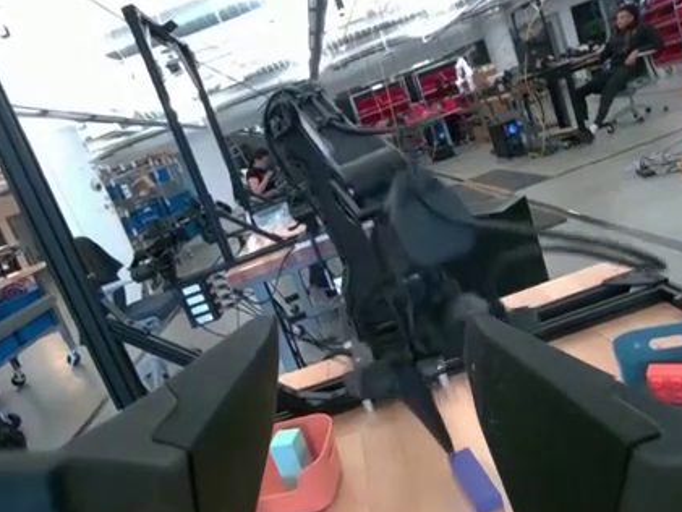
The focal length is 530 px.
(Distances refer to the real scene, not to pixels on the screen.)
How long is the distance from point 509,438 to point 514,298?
0.797 meters

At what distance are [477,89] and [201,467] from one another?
5.905 metres

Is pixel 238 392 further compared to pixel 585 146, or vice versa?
pixel 585 146

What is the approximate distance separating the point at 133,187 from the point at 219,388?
529.3 cm

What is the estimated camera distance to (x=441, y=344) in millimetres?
446

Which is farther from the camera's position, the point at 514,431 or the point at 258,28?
the point at 258,28

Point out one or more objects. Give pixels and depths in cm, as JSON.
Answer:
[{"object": "small blue-purple block", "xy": [473, 480], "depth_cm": 49.4}]

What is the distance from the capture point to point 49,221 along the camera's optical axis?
0.655m

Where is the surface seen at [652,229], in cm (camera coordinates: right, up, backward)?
(182.3, 15.8, -308.4)

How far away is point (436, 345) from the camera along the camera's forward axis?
1.465ft

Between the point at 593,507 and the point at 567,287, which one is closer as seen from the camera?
the point at 593,507

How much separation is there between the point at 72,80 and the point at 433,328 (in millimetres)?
5028

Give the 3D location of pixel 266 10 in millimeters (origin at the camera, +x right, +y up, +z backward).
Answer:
(-693, 2283, -4797)

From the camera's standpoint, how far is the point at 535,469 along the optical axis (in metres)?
0.080

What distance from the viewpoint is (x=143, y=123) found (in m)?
4.836

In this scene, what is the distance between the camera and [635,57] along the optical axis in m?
5.113

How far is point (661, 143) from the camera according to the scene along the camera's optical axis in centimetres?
466.1

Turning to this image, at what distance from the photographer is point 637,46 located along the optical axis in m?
5.062
